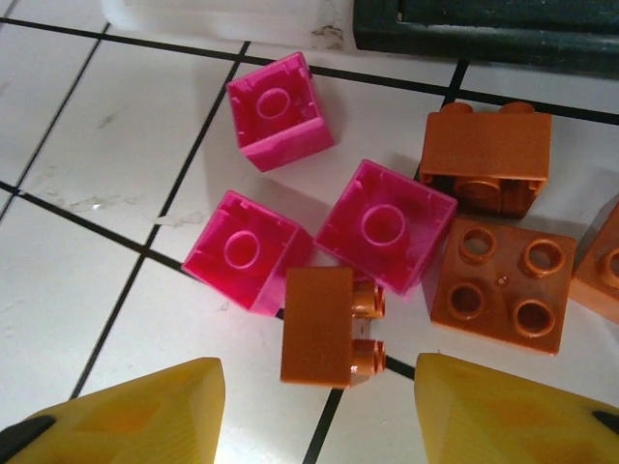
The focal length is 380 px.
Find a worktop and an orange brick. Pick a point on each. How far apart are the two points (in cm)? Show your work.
Worktop: at (78, 309), depth: about 16.9 cm
Orange brick: at (324, 324), depth: about 10.2 cm
Gap across the image: about 10.7 cm
Depth gap = 16.9 - 10.2 = 6.7 cm
Distance = sqrt(gap across the image^2 + depth gap^2) = sqrt(10.7^2 + 6.7^2) = 12.6 cm
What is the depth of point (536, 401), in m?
0.07
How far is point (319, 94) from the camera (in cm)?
16.0
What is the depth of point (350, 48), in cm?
13.4
